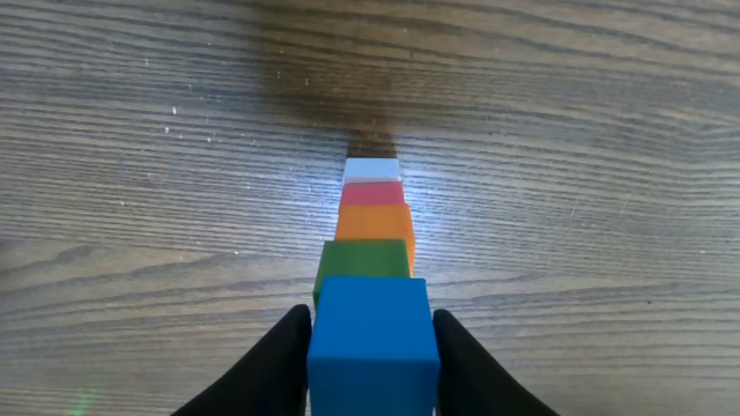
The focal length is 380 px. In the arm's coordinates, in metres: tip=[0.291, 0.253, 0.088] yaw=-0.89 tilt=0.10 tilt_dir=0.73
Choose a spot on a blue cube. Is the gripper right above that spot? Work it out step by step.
Blue cube: pixel (372, 342)
Going straight down, the gripper lands at: (369, 328)
Offset right in the picture: about 0.001 m
Offset up in the picture: about 0.009 m, after correcting for the viewing angle (in raw pixels, the point is below the landing spot)
Picture right, in the arm's axes = (cos(yaw), sin(yaw)) = (cos(-0.89), sin(-0.89)) = (0.629, -0.777)
Picture up, in the arm's axes = (-sin(yaw), cos(yaw)) = (0.777, 0.629)
Move = offset right * picture right + offset up * picture up = 0.001 * (0.629, -0.777) + 0.009 * (0.777, 0.629) = (0.008, 0.005) m
Target = tip + move = (0.291, 0.253) + (0.008, 0.005) = (0.299, 0.258) m
Distance to move = sqrt(0.008^2 + 0.005^2) = 0.009 m
Lined up (within 0.02 m)? 0.009 < 0.02, so yes
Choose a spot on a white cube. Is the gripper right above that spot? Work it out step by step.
White cube: pixel (370, 169)
Going straight down, the gripper lands at: (369, 328)
Offset right in the picture: about 0.000 m
Offset up in the picture: about 0.017 m
Picture right, in the arm's axes = (cos(yaw), sin(yaw)) = (cos(-0.89), sin(-0.89)) = (0.629, -0.777)
Picture up, in the arm's axes = (-sin(yaw), cos(yaw)) = (0.777, 0.629)
Move = offset right * picture right + offset up * picture up = 0.000 * (0.629, -0.777) + 0.017 * (0.777, 0.629) = (0.013, 0.011) m
Target = tip + move = (0.291, 0.253) + (0.013, 0.011) = (0.304, 0.264) m
Distance to move = sqrt(0.013^2 + 0.011^2) = 0.017 m
Lined up (within 0.02 m)? 0.017 < 0.02, so yes
